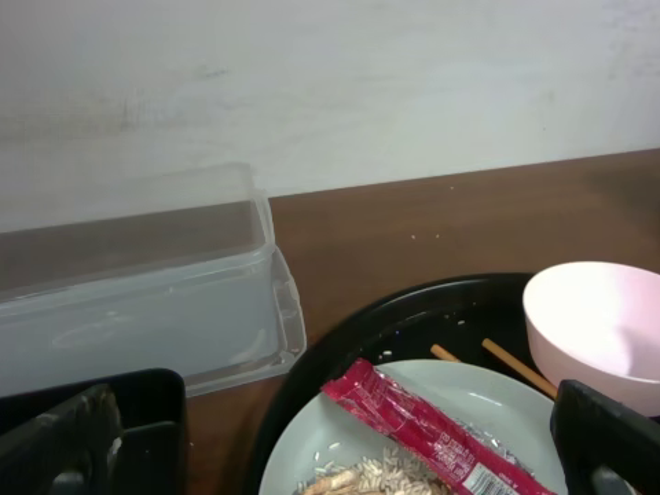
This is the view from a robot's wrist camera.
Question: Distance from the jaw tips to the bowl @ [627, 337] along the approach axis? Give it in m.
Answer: Estimated 0.201 metres.

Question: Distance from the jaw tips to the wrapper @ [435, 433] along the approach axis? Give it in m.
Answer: Estimated 0.112 metres.

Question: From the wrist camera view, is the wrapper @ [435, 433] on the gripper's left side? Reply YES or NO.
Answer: NO.

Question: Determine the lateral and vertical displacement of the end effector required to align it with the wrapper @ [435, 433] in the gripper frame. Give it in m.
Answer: Move the gripper 0.055 metres to the right and 0.136 metres down.

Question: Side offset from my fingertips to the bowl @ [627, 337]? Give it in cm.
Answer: Maybe 21.8 centimetres to the right.

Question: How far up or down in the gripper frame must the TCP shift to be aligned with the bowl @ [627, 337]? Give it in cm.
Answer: The up/down move of the end effector in its own frame that lines it up with the bowl @ [627, 337] is 13.6 centimetres down.

